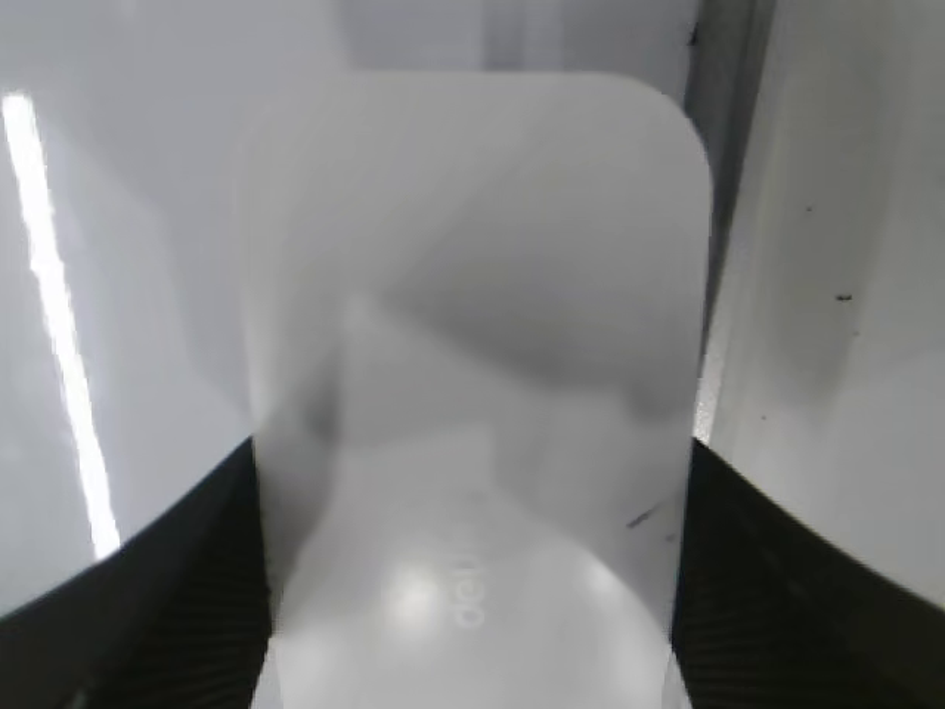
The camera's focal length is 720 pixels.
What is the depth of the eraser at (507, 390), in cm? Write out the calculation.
Physical size ≈ 6.0 cm
Edges: (254, 390), (694, 390)
Size in the image = 694 - 254 = 440 px
Depth = focal length * physical size / size in the image = 720 * 6.0 / 440 = 9.8 cm
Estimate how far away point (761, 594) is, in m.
0.078
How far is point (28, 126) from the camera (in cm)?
16.8
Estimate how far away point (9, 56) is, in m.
0.163
